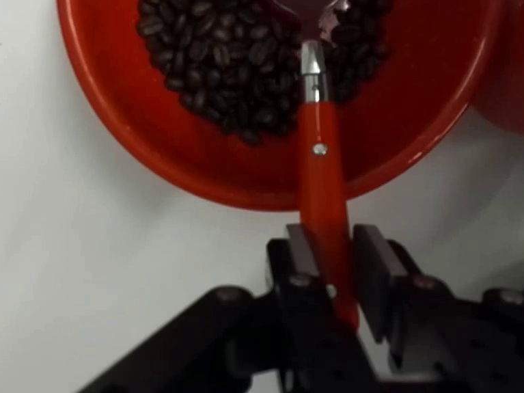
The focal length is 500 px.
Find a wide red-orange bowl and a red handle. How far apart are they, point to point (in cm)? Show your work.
Wide red-orange bowl: at (443, 22), depth ≈ 19.6 cm
Red handle: at (321, 171), depth ≈ 17.2 cm
Difference across the image ≈ 7.9 cm
Depth difference = 19.6 - 17.2 = 2.4 cm
Total distance = √(difference across the image² + depth difference²) = √(7.9² + 2.4²) = 8.3 cm
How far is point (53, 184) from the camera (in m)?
0.25
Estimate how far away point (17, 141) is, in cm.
24.5
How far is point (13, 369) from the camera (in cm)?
26.5
